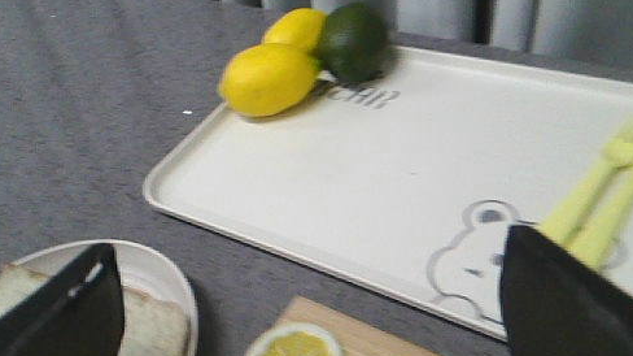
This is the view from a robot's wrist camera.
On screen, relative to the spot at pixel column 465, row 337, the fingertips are higher.
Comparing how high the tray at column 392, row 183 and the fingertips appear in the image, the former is higher.
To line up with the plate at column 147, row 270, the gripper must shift left.
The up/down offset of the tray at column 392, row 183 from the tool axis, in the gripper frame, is 161 millimeters down.
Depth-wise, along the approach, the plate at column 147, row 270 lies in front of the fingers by 281 millimeters.
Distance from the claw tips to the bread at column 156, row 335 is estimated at 291 millimeters.
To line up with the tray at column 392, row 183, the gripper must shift right.
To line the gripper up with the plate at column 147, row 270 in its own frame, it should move 114 millimeters to the left and 193 millimeters down.
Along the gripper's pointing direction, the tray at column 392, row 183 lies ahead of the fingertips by 351 millimeters.
